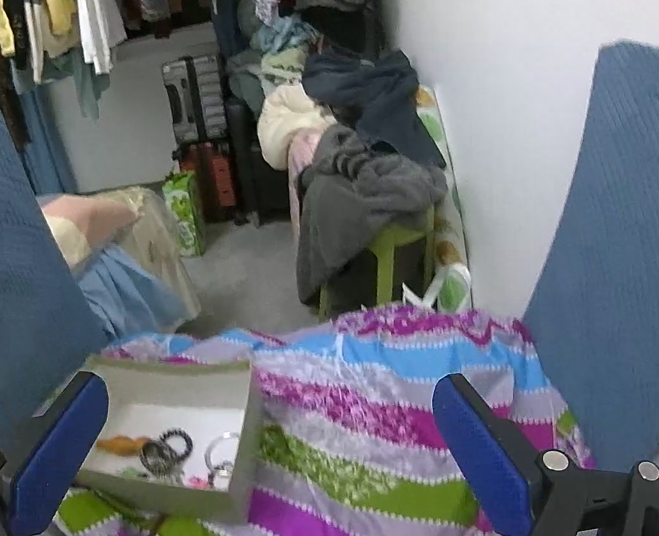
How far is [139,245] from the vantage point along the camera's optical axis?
83.7 centimetres

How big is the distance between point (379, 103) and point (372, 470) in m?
0.993

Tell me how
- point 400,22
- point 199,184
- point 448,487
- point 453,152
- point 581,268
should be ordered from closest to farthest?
point 448,487 < point 581,268 < point 453,152 < point 400,22 < point 199,184

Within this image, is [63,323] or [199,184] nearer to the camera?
[63,323]

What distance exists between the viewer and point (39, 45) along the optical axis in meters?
0.919

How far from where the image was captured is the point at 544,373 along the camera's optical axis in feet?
1.718

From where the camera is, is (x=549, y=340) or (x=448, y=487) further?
(x=549, y=340)

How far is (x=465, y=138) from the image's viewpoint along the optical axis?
3.095ft

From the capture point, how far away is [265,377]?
1.699 ft

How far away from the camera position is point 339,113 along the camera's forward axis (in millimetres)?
1189

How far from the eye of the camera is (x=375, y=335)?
0.612 m

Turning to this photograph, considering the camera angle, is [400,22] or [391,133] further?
[400,22]

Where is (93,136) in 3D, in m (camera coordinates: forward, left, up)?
(2.044, 1.469, 0.847)

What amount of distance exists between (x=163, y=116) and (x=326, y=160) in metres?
1.587

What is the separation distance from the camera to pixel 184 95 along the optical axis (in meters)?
1.497

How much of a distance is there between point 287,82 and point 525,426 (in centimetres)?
131.4

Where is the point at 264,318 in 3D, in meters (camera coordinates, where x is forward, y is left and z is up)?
(1.302, 0.219, -0.170)

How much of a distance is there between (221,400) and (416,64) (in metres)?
1.229

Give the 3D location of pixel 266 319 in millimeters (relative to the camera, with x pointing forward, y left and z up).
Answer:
(1295, 209, -173)

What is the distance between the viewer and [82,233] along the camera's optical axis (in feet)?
1.878

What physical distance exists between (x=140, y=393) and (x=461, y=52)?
1.003 meters

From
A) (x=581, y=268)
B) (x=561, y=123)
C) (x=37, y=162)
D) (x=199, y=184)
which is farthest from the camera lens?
(x=37, y=162)

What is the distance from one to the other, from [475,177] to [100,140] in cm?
221.0
